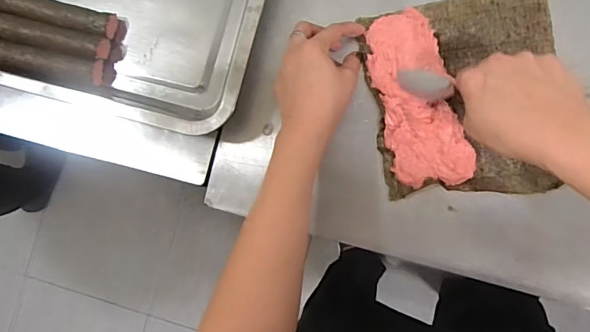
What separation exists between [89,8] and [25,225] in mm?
1025

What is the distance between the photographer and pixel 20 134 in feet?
1.517

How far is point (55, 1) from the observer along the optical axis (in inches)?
18.53

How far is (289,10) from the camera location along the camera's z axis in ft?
1.535

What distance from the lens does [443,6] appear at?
44.0 cm

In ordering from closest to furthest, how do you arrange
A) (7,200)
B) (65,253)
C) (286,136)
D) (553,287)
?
(286,136) → (553,287) → (7,200) → (65,253)

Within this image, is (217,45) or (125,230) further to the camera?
(125,230)

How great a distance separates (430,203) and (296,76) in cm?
18.3

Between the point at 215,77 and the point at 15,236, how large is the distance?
1.114 meters

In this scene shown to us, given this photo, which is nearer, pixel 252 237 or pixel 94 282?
pixel 252 237

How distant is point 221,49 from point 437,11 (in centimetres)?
22.7

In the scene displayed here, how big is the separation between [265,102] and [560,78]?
26.9cm

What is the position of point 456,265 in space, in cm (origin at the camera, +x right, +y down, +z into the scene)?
(15.9, 9.8, 44.7)

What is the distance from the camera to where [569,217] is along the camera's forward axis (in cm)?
43.3

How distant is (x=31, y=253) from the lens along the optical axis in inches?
50.73

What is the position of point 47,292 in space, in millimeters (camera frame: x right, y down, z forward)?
(-751, 381, 1340)

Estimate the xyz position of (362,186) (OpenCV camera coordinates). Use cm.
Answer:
(6.8, 2.0, 44.8)

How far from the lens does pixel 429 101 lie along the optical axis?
1.444 feet

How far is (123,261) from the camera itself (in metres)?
1.236

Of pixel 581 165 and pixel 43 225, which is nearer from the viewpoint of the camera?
pixel 581 165

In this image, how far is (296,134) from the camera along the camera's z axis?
14.80 inches

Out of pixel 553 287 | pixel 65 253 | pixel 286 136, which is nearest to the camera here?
pixel 286 136

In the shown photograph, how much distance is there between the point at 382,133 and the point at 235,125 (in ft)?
0.510
